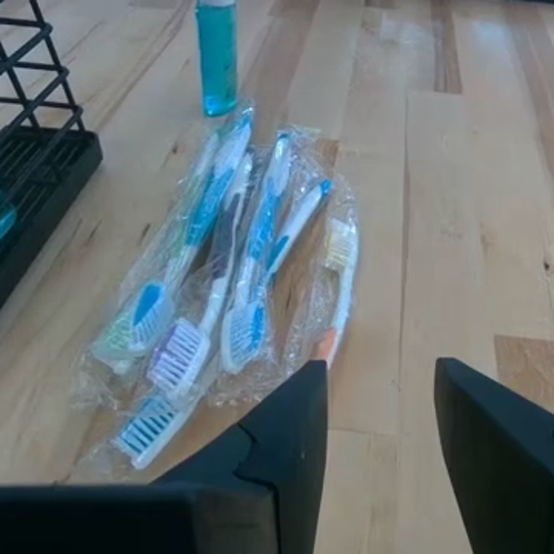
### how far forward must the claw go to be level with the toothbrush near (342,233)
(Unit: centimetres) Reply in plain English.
Along where the gripper points, the separation between its tips and the toothbrush near (342,233) is 15.1 cm.

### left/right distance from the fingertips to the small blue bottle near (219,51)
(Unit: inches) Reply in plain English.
The sideways correction needed to align the end effector with the small blue bottle near (219,51) is 3.4 in to the left.

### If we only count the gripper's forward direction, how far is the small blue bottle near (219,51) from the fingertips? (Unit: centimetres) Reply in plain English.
For the fingertips to be even with the small blue bottle near (219,51), the arm must advance 24.6 cm.

